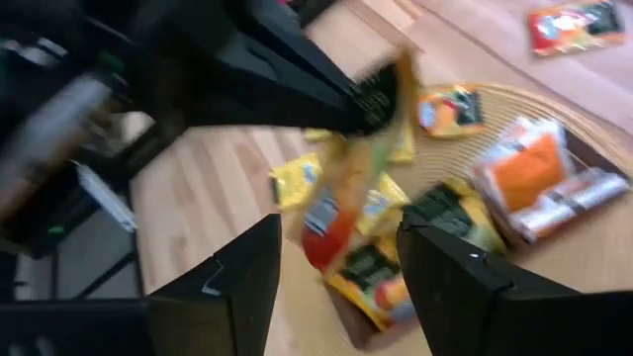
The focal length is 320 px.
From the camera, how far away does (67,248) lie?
215.6cm

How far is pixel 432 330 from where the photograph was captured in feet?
0.27

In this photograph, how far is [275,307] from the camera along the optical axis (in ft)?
1.27

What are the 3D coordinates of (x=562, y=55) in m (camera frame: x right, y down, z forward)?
(0.264, -0.127, 0.340)

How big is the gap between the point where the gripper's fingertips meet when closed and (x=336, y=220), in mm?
10

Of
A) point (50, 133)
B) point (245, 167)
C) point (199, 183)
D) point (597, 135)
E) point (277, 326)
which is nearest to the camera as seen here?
point (50, 133)

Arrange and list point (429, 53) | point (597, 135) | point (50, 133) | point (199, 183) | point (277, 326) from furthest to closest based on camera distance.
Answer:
point (199, 183) > point (429, 53) > point (277, 326) > point (597, 135) > point (50, 133)

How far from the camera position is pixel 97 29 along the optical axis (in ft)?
0.32

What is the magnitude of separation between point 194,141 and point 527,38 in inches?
20.36

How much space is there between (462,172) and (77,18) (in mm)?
339

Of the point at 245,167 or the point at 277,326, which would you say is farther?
the point at 245,167

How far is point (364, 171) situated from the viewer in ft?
0.34

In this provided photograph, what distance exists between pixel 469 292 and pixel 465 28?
0.43 metres

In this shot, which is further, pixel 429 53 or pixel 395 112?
pixel 429 53

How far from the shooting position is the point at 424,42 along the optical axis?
42.9 cm

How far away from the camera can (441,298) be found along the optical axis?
0.08 m

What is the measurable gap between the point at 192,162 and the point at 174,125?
0.47 m

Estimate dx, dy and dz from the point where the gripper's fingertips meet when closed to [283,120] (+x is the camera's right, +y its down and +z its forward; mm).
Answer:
(-23, -40, 19)

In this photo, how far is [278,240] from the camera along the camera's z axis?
96mm

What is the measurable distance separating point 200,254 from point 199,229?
4.0 centimetres

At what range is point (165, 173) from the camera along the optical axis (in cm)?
58.4

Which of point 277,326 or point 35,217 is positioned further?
point 277,326

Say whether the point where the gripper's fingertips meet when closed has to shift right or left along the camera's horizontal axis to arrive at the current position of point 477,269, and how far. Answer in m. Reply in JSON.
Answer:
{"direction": "right", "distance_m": 0.023}

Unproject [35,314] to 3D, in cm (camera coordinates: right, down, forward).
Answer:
(-3.0, 1.5, 3.5)

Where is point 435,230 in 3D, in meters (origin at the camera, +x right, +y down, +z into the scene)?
(0.034, 0.016, 0.091)

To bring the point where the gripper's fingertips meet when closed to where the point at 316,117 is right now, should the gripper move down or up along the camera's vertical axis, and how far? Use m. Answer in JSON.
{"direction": "up", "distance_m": 0.041}

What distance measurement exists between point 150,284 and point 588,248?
0.55 m
